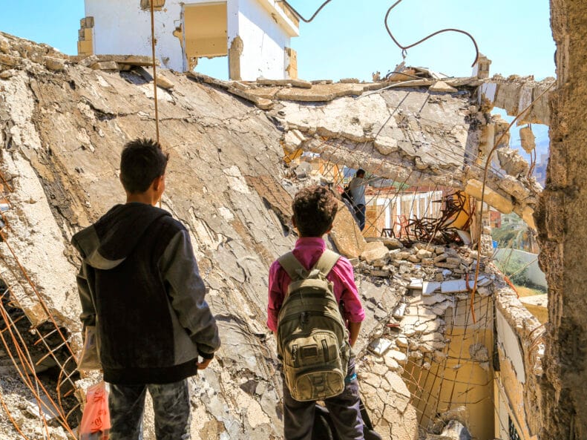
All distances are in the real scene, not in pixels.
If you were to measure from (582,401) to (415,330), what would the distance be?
397cm

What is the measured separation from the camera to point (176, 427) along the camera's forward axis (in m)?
1.84

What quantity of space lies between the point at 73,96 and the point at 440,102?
5.06 meters

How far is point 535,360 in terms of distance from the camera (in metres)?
4.16

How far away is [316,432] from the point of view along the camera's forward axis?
7.74 feet

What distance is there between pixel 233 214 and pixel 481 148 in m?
3.93

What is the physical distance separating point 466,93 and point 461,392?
14.1ft

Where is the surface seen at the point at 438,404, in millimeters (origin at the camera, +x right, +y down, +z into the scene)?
(1668, 2118, 5866)

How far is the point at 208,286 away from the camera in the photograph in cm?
396

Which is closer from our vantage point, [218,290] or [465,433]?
[218,290]

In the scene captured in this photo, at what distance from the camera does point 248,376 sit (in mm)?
3427

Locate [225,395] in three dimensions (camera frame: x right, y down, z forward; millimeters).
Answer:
(-422, 1084, 3187)

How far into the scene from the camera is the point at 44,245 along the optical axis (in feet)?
10.6

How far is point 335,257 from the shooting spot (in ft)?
6.94

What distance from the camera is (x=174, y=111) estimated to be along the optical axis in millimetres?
5614

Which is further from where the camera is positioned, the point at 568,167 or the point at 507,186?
the point at 507,186

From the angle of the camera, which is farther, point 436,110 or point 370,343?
point 436,110

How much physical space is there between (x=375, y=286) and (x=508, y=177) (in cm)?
198

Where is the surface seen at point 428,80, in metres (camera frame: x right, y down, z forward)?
(2.07, -2.14, 7.83)

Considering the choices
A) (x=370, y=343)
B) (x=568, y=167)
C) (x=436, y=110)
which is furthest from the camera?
(x=436, y=110)

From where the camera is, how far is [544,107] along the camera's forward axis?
4.86 metres

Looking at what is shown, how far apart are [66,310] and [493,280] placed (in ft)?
17.3

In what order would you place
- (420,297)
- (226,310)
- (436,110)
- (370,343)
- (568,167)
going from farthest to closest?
(436,110) → (420,297) → (370,343) → (226,310) → (568,167)
